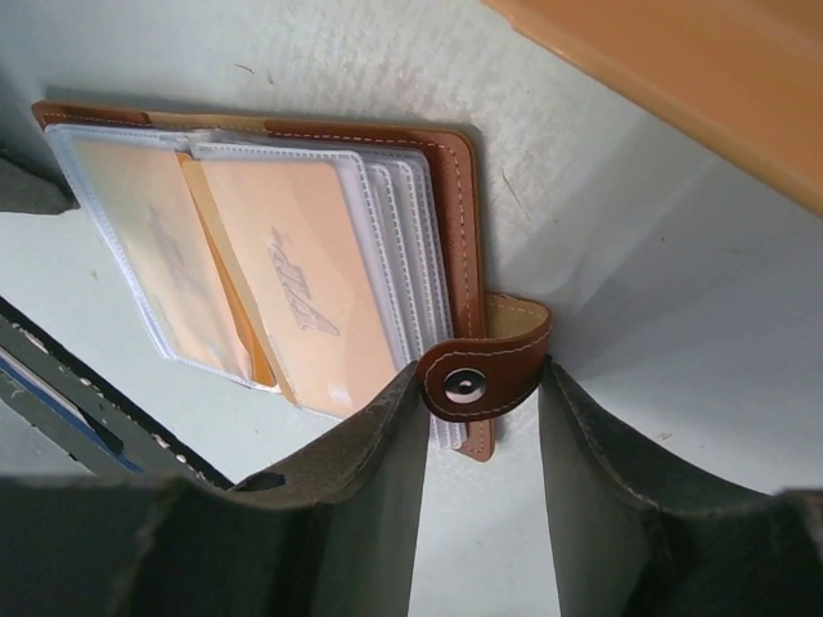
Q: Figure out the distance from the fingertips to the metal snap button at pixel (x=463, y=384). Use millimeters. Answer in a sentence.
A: Distance is 18 millimetres.
